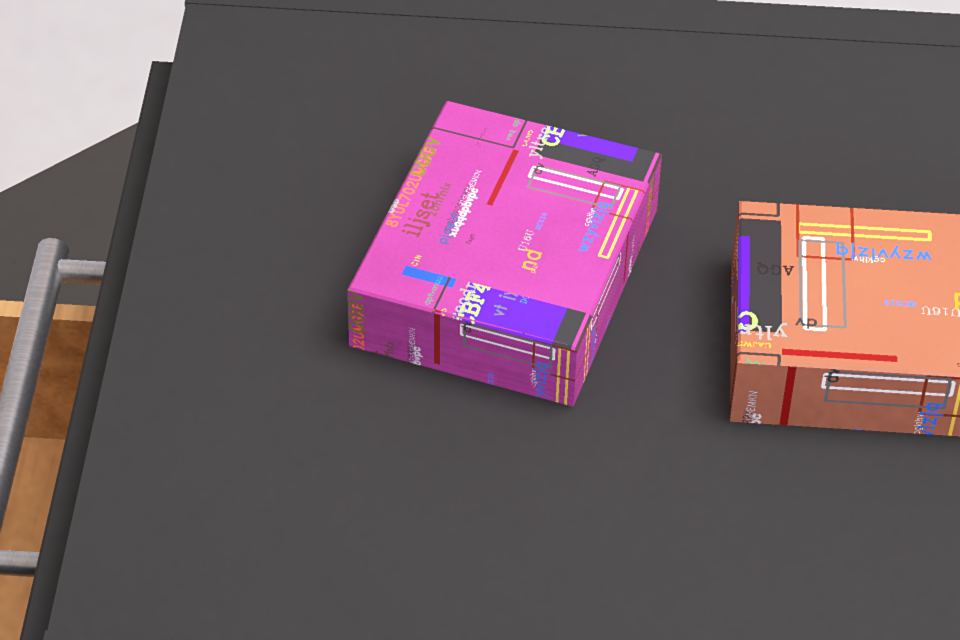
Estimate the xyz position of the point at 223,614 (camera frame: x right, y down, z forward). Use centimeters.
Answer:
(-7.1, 8.2, 72.4)

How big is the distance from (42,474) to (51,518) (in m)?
0.27

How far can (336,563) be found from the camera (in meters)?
0.74

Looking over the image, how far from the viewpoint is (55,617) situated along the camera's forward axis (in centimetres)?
72.2

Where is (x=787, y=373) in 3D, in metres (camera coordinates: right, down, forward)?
(0.089, 0.015, 0.755)

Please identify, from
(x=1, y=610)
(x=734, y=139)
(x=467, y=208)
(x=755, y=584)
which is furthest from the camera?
(x=1, y=610)

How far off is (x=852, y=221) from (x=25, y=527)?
0.38 meters

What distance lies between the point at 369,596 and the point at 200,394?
9.0cm

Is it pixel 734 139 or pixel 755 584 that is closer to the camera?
pixel 755 584

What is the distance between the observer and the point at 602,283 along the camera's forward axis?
774 mm

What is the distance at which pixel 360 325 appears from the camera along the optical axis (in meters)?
0.78

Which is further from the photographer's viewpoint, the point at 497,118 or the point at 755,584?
the point at 497,118

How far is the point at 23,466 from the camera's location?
3.405 feet

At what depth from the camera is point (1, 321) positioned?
997 mm

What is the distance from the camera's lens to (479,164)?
0.81 m

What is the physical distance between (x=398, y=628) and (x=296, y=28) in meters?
0.25

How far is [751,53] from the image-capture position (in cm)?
88.3

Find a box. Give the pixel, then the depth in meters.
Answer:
(505, 252), 0.782 meters
